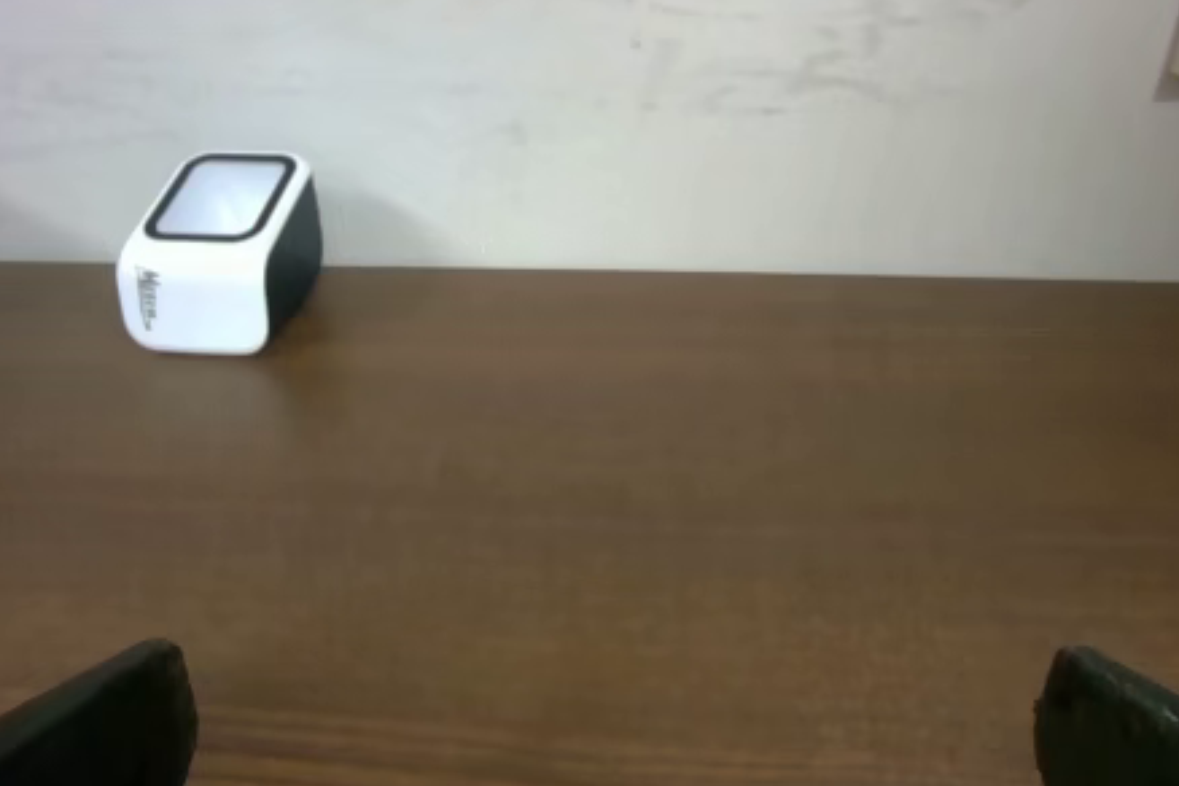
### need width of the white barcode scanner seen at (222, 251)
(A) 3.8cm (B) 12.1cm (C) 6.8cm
(B) 12.1cm

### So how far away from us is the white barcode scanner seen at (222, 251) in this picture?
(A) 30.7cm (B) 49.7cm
(B) 49.7cm

